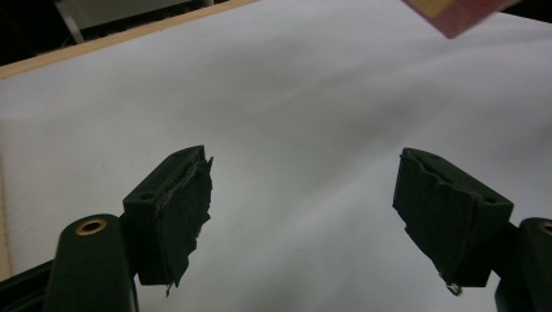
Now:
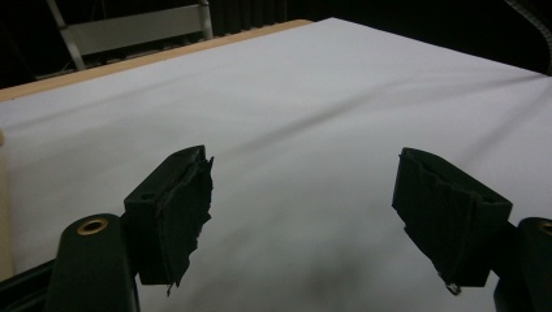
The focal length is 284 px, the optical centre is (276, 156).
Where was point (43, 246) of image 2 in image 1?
[41, 237]
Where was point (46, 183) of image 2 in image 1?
[41, 170]
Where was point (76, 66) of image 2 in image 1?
[75, 41]
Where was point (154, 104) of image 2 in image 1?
[151, 80]
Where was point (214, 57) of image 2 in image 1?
[214, 26]
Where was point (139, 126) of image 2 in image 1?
[137, 105]
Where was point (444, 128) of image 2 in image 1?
[468, 96]
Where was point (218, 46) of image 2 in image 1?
[217, 12]
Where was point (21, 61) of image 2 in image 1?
[19, 38]
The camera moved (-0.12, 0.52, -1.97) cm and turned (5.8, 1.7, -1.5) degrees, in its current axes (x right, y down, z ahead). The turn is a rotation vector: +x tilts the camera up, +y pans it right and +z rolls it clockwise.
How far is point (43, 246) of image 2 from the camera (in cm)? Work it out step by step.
Match in image 1: (41, 237)
Lens distortion: small
Without the rotation = (41, 237) rotated by (-5.8, -1.7, 1.5) degrees = (15, 265)
Shift in x = 15 - 43 = -28 px
Pixels from centre = 15 - 276 = -261 px
Depth = (focal length * move right - pixels from centre * move ahead) / shift = (284 * (-0.12) - (-261) * (-1.97)) / (-28) = (-34.08 - 514.17) / (-28) = -548.25 / (-28) = 19.6 cm
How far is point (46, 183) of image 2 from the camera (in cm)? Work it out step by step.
Match in image 1: (41, 170)
Lens distortion: small
Without the rotation = (41, 170) rotated by (-5.8, -1.7, 1.5) degrees = (23, 193)
Shift in x = 23 - 46 = -23 px
Pixels from centre = 23 - 276 = -253 px
Depth = (focal length * move right - pixels from centre * move ahead) / shift = (284 * (-0.12) - (-253) * (-1.97)) / (-23) = (-34.08 - 498.41) / (-23) = -532.49 / (-23) = 23.2 cm
